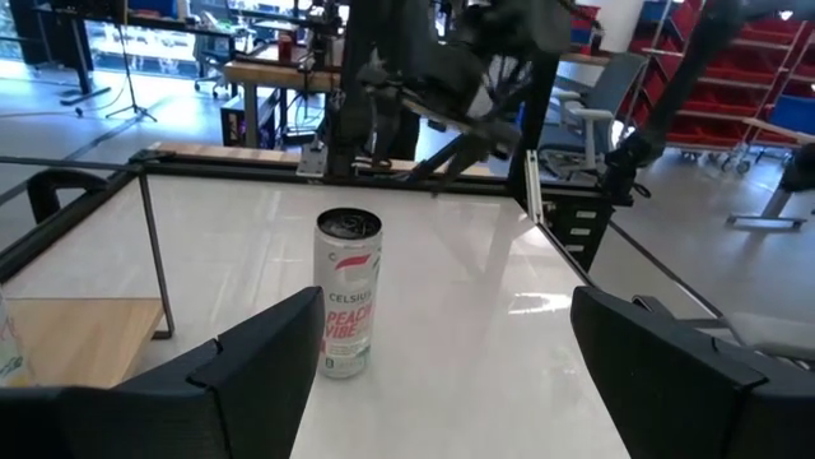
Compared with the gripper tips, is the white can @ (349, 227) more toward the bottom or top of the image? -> top
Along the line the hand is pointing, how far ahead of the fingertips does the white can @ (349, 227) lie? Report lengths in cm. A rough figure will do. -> roughly 23 cm
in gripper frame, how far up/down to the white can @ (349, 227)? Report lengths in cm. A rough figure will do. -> 6 cm down
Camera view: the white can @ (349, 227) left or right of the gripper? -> left
